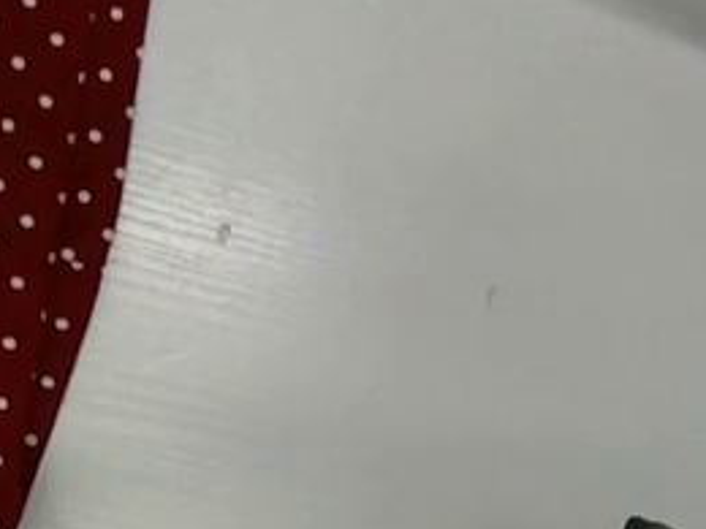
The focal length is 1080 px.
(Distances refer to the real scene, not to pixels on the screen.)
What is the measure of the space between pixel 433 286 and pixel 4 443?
0.141 meters

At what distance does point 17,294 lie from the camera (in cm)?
29.3

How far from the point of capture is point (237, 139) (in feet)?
1.058

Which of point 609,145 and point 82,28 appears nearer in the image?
point 82,28

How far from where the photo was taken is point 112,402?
30.6 centimetres

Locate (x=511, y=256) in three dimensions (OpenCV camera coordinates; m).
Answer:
(0.053, -0.002, 0.359)

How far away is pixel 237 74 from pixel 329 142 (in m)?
0.034

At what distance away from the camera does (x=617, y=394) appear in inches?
14.80

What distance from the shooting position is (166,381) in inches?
12.30

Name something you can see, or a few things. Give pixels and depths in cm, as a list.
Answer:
- table (395, 378): 34.1 cm

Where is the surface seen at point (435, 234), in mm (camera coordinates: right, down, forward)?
(27, -9, 348)

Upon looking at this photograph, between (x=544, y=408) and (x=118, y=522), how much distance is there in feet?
0.488

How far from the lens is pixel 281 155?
0.328m

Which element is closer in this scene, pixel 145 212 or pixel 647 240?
pixel 145 212

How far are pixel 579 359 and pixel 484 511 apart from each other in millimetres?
63

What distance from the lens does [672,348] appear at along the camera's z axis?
0.386 meters

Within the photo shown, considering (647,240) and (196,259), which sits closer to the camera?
(196,259)

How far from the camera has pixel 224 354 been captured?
31.9 centimetres
